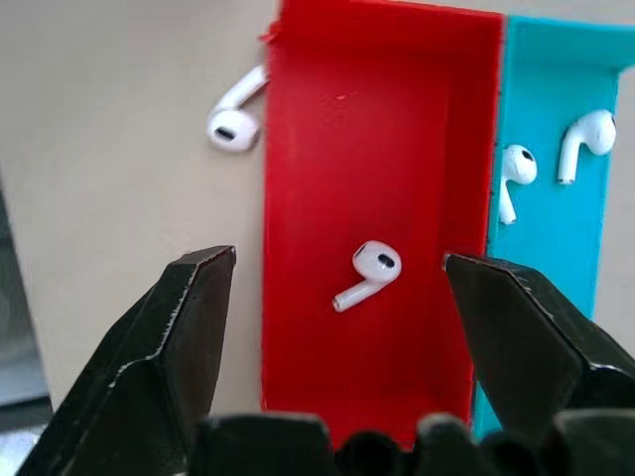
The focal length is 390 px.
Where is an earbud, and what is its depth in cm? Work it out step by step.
Pixel: (375, 260)
Edge pixels: (334, 306), (392, 248)
Apparent size = √((392 - 334)² + (306 - 248)²) = 82 px
Actual size ≈ 3.2 cm
Depth = focal length × actual size / apparent size = 390 × 3.2 / 82 = 15.2 cm
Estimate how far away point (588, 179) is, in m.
0.175
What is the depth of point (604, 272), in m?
0.184
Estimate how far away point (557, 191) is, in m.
0.173
